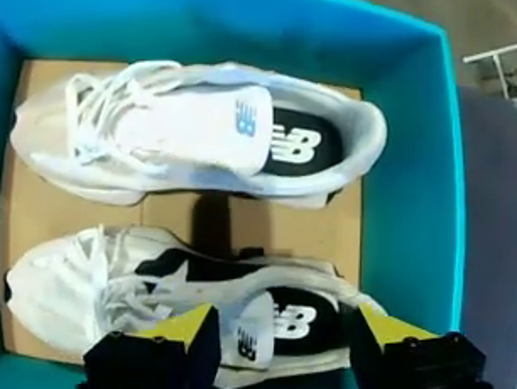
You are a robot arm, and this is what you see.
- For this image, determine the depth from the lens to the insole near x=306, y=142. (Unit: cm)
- 28.6cm
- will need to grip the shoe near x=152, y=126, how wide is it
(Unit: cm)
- 7.9cm
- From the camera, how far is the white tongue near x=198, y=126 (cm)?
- 22.2cm
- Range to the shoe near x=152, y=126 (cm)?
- 21.7cm
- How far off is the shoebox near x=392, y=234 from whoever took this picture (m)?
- 0.296m
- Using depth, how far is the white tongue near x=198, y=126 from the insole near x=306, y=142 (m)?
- 0.097m
